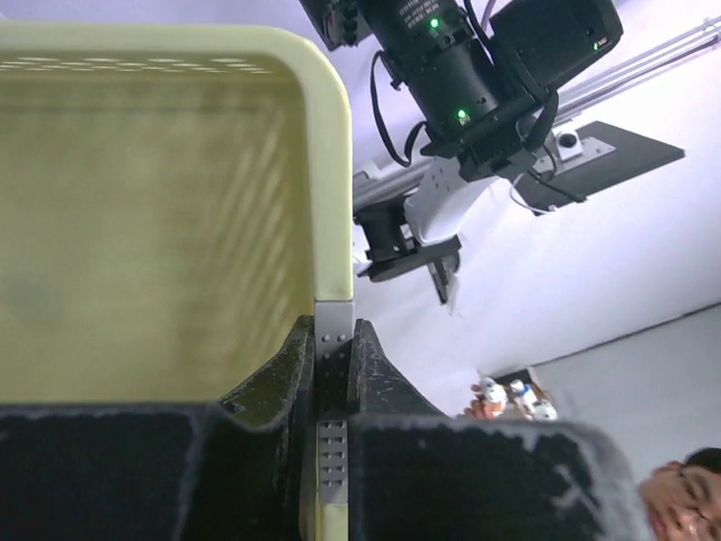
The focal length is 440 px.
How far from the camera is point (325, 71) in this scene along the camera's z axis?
11.2 centimetres

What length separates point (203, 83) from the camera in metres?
0.163

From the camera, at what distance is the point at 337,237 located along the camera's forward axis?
120mm

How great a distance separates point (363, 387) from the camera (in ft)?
0.287

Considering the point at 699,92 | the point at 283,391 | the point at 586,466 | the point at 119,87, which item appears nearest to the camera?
the point at 586,466

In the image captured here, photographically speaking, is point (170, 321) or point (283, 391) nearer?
point (283, 391)

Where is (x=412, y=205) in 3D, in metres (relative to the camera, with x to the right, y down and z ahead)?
(0.065, -0.083, 0.539)

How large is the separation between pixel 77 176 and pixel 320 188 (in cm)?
11.7

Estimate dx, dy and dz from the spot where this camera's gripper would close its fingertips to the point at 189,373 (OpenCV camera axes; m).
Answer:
(-0.074, 0.024, 0.041)

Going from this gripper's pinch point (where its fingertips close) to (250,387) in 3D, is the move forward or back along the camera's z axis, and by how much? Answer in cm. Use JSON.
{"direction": "back", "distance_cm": 6.3}

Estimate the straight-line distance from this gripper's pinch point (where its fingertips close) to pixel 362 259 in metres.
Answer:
0.401

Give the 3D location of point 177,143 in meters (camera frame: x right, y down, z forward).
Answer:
(-0.071, -0.051, 0.171)

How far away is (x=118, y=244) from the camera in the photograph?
0.180 meters

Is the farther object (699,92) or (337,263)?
(699,92)

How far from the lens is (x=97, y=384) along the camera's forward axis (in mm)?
190

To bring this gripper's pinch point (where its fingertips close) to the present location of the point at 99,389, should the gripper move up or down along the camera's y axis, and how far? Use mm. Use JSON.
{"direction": "down", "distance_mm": 32}

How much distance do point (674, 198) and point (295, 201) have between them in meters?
1.683

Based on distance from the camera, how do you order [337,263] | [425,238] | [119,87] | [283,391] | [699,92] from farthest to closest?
[699,92]
[425,238]
[119,87]
[337,263]
[283,391]

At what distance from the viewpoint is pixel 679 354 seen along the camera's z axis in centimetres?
272.3

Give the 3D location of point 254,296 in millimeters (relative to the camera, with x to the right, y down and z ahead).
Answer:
(-44, 10, 185)

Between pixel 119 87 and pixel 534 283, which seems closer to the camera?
pixel 119 87

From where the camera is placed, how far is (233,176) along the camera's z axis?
175mm

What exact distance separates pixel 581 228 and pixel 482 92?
1357mm

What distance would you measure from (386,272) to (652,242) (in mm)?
1578

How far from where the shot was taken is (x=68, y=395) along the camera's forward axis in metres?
0.191

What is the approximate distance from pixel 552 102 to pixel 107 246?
0.946 ft

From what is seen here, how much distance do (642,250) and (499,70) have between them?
1775 millimetres
